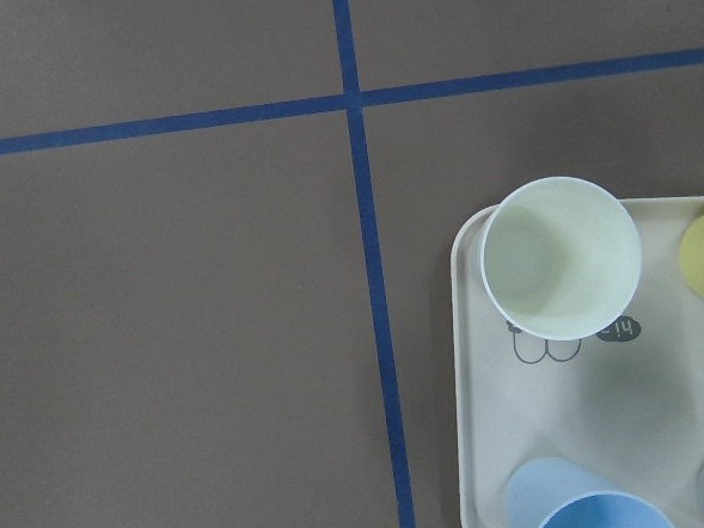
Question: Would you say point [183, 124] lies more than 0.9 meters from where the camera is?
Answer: No

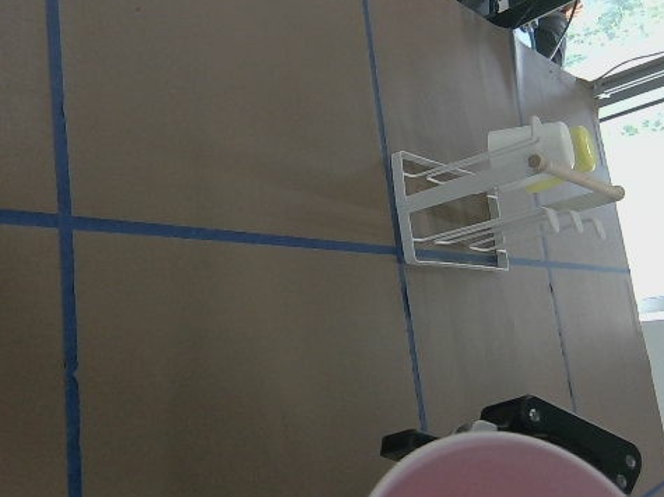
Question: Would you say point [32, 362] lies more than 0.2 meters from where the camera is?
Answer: Yes

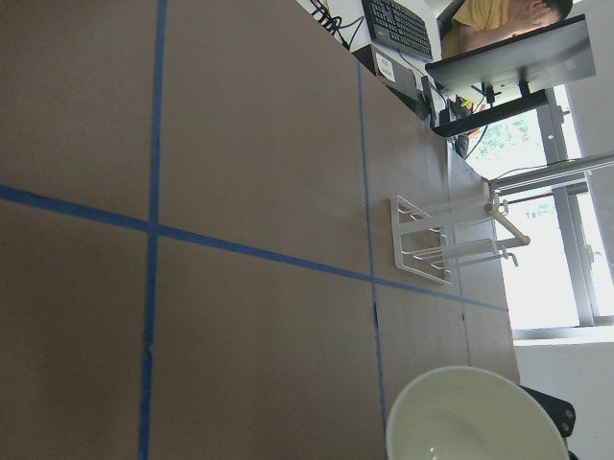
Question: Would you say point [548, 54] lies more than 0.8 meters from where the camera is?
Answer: Yes

